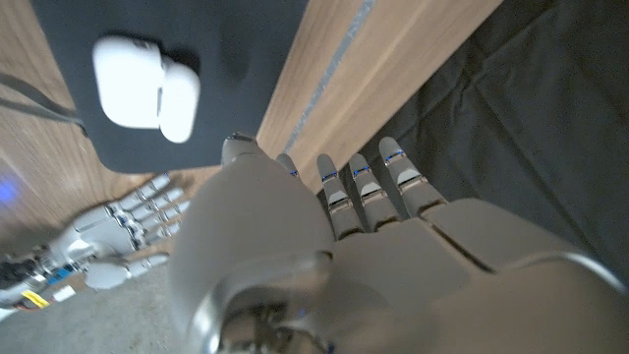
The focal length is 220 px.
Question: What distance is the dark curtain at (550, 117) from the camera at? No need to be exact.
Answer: about 32 cm

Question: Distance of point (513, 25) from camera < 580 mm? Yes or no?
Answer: yes

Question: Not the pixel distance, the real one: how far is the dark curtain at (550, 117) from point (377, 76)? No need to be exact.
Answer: about 26 cm

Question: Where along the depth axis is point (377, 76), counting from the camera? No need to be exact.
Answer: about 37 cm

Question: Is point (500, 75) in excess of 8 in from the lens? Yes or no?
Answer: yes

